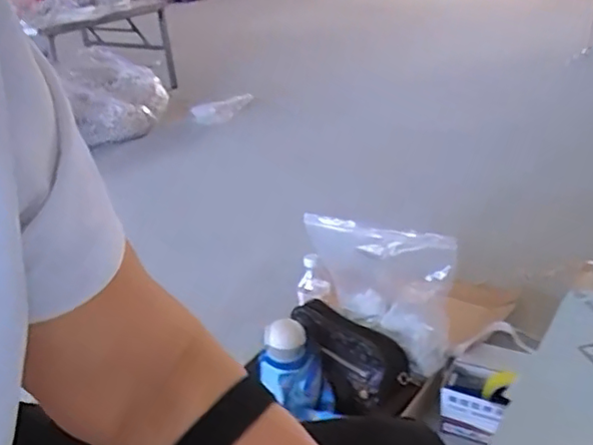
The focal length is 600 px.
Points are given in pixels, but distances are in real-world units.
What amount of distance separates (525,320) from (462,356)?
19.5cm

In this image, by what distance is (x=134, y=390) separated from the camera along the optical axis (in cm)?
29.0

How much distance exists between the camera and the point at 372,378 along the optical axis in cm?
101.7

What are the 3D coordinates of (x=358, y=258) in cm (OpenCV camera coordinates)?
(11.0, 6.4, 107.3)

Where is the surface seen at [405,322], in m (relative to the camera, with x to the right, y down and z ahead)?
(0.196, 0.180, 1.084)

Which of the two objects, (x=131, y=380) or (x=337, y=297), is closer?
(x=131, y=380)

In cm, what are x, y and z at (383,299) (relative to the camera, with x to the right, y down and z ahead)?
(16.3, 14.4, 112.9)

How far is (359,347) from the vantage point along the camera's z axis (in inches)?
40.94

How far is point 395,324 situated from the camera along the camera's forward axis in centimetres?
110.8

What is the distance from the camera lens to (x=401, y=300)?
1062mm

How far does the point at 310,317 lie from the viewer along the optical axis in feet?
3.670

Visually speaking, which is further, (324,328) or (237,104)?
(237,104)

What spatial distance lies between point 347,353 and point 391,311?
0.389ft

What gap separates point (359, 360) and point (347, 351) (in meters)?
0.030

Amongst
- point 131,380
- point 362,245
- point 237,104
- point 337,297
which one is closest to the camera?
point 131,380

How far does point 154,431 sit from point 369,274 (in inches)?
31.89

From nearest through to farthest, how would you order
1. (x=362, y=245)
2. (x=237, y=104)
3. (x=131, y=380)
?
(x=131, y=380) → (x=362, y=245) → (x=237, y=104)

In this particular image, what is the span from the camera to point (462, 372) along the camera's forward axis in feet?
3.446

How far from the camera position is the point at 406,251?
1000 millimetres

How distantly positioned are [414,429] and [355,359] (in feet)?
1.869

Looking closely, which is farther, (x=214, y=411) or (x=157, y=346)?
(x=214, y=411)

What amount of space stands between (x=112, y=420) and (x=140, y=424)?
1.3 cm

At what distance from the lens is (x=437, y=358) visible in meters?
1.085
